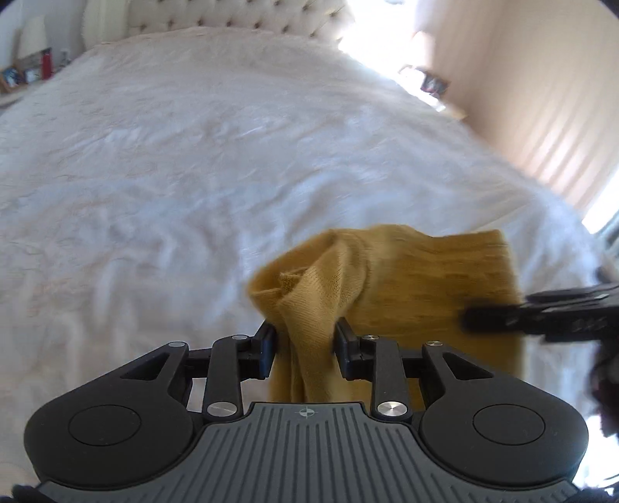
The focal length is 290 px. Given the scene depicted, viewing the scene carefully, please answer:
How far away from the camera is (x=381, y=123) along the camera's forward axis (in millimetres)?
750

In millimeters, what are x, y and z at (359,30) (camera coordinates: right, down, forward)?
(328, -1386, 1327)

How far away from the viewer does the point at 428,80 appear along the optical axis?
156.5cm

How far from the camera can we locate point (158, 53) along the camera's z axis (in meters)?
0.87

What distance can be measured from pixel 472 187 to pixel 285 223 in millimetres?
494

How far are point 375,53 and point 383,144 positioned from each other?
135.2cm

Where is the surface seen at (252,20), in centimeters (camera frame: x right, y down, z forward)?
(-29.3, -129.6, 115.2)

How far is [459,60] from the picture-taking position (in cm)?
155.7

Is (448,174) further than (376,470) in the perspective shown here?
Yes

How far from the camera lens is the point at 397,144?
66.7 centimetres

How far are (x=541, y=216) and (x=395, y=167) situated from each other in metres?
0.36

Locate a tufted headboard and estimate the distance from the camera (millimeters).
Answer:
(231, 15), 1098 millimeters

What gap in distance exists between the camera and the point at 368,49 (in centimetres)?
144.0

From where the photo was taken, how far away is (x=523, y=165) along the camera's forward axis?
1380mm

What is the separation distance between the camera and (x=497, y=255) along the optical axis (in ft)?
0.57

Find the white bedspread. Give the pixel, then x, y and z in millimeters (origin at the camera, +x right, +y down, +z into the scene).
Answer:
(174, 163), at (-215, -153, 414)

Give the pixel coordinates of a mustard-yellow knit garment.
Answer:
(406, 279)

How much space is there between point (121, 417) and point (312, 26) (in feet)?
5.95

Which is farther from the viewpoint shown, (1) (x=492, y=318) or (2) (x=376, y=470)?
(1) (x=492, y=318)

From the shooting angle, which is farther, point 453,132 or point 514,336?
point 453,132
